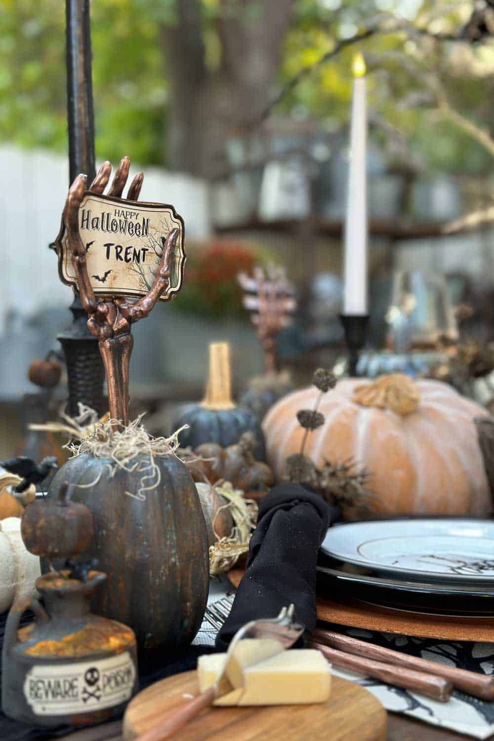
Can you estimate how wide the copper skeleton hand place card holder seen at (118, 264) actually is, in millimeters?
Best guess: 82 millimeters.
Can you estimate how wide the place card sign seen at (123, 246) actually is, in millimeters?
Best guess: 86 millimeters.
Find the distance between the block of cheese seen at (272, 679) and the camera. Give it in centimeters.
Depth: 67.9 centimeters.
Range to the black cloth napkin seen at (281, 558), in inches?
About 32.1 inches.
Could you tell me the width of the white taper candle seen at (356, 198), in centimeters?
I'd estimate 1.9 centimeters.
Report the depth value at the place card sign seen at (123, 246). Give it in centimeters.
Around 79.6 centimeters.
